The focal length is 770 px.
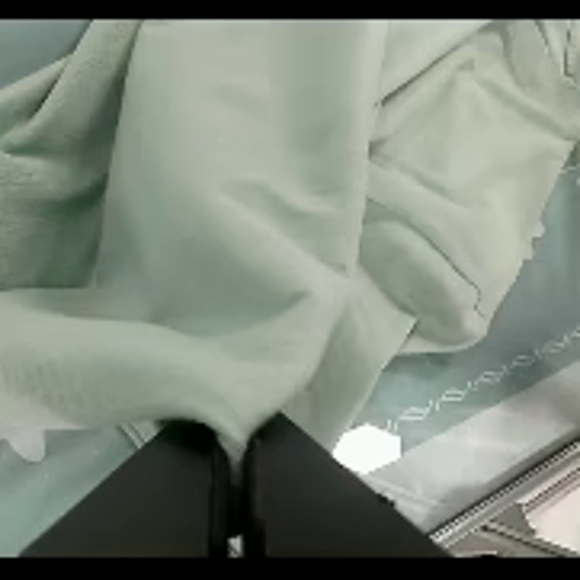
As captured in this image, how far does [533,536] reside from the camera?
0.470 meters

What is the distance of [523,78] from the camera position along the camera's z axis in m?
0.474

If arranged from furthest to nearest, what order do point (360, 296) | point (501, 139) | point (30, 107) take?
point (501, 139), point (360, 296), point (30, 107)

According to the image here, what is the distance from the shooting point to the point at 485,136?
45.0 cm

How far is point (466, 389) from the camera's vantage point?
45.6 cm

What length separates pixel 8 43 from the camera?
0.270m

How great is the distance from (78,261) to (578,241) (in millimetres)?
361

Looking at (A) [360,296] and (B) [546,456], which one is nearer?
(A) [360,296]

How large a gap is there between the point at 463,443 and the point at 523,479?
0.215 ft

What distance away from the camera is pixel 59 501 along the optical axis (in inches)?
11.60

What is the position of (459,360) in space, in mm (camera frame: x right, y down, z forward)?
(98, 41, 450)

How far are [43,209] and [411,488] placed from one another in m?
0.258

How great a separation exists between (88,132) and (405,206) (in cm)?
17.7

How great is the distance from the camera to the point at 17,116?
0.274m

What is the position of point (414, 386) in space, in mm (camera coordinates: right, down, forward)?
(68, 53, 426)

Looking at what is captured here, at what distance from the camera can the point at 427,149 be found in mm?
421

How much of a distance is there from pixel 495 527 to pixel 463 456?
0.154 ft

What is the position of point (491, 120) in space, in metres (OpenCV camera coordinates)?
(0.117, -0.099, 0.455)

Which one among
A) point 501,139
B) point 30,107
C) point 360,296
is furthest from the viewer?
point 501,139

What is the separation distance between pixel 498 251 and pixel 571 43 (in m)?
0.155

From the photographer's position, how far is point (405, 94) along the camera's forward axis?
1.342 ft

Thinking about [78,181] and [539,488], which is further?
[539,488]

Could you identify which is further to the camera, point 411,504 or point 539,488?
point 539,488
